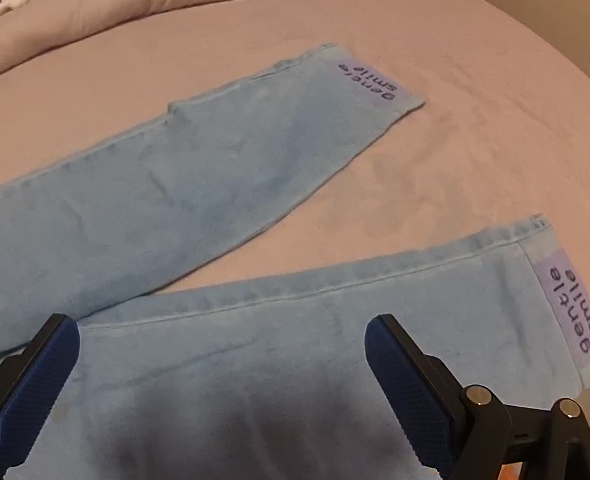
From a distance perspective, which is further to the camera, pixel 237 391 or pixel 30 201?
pixel 30 201

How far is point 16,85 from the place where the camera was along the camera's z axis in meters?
0.389

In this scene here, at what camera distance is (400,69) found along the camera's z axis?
393mm

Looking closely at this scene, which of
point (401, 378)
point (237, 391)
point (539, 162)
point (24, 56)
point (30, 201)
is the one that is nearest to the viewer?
point (401, 378)

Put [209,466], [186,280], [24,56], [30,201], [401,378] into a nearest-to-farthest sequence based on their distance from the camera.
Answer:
[401,378] < [209,466] < [186,280] < [30,201] < [24,56]

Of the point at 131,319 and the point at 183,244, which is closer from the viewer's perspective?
the point at 131,319

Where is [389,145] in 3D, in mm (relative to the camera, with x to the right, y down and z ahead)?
(86, -82, 318)

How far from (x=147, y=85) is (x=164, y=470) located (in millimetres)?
377

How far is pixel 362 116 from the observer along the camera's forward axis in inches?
13.37

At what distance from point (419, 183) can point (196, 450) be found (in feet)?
0.826

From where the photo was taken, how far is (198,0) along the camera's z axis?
0.488 metres

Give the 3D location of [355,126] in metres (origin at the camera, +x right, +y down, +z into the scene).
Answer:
(0.058, -0.103, 0.330)

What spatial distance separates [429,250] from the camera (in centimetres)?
25.9

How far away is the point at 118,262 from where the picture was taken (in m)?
0.241

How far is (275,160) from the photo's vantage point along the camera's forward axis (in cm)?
30.3

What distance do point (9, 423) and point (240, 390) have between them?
15.5 cm

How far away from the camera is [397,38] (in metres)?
0.440

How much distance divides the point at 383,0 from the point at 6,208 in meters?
0.624

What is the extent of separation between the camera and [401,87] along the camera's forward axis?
1.216ft

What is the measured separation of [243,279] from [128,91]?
27.4cm

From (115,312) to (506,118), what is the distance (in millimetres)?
422

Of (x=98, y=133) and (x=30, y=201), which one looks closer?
(x=30, y=201)

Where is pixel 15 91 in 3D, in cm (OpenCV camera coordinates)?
(-38.3, -20.8, 38.0)
